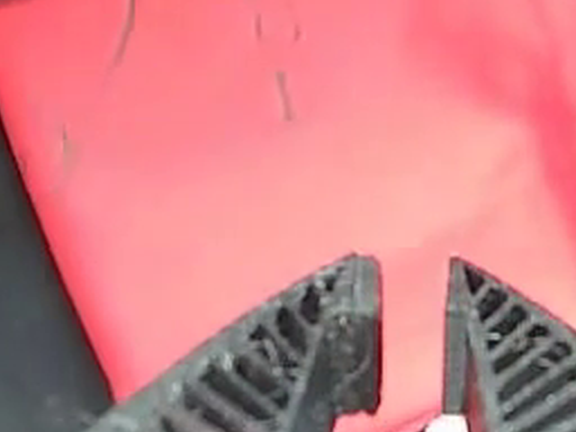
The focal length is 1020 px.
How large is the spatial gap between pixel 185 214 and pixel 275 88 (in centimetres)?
4.1

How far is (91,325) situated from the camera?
0.882 feet

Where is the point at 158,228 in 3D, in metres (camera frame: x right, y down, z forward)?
(-0.033, 0.003, 0.268)

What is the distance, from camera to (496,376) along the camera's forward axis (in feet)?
0.350

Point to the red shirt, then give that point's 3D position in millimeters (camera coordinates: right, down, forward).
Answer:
(354, 115), at (18, -27, 272)

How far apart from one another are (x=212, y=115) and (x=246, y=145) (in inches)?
0.47

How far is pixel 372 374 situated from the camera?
0.414ft

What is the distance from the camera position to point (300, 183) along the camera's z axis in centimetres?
26.9

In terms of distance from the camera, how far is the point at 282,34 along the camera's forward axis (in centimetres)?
27.4

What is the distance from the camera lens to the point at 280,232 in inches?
10.49

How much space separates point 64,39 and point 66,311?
7.3 cm

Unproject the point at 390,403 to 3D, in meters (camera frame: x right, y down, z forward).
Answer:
(0.026, 0.047, 0.263)

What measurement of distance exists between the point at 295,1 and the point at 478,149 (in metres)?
0.064

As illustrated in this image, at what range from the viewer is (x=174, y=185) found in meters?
0.269

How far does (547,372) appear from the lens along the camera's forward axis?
105 mm
